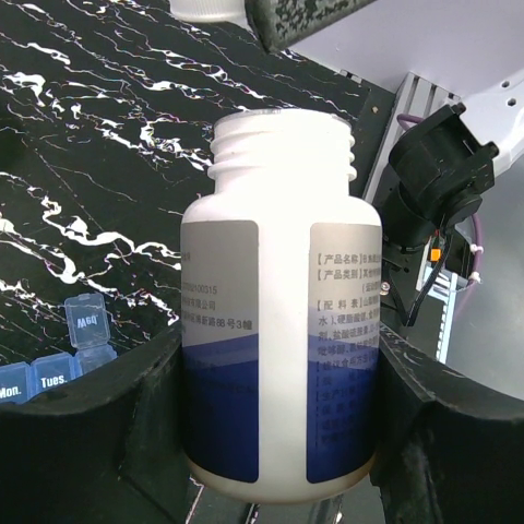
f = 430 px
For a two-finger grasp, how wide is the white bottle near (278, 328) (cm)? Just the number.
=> 4.9
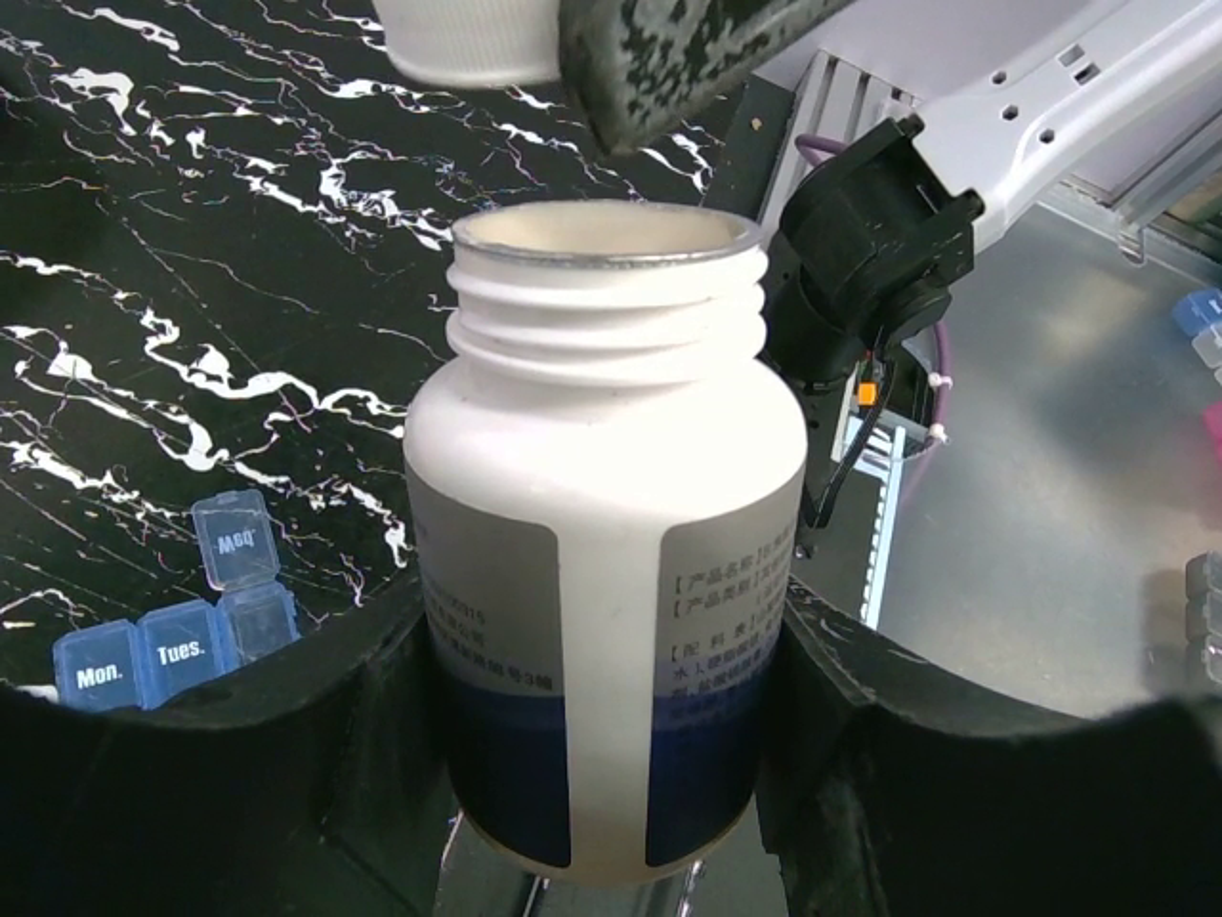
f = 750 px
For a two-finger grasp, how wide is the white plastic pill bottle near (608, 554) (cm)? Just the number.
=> 4.7
